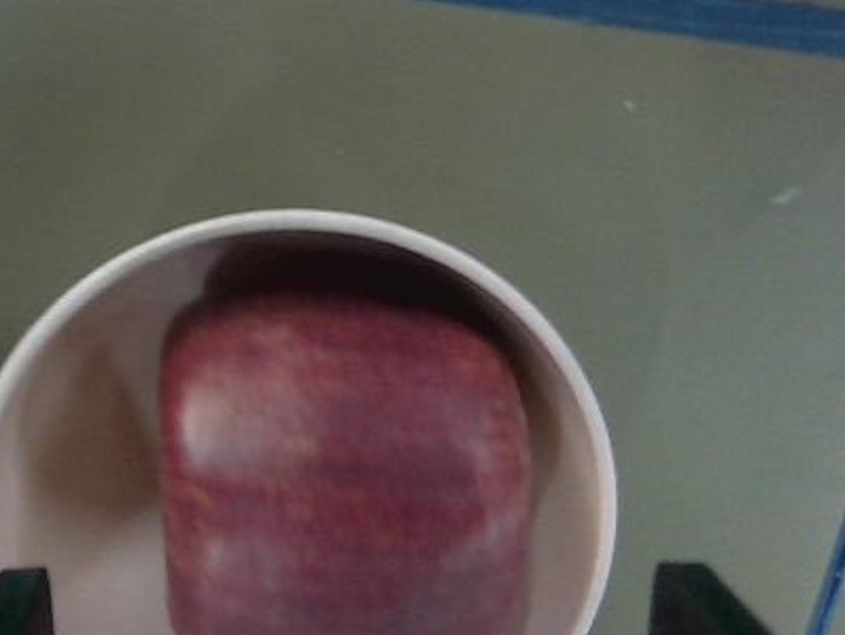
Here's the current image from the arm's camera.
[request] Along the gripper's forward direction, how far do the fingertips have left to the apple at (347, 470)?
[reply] 37 millimeters
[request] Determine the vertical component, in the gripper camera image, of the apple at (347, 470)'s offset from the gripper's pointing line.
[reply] Up 9 millimeters
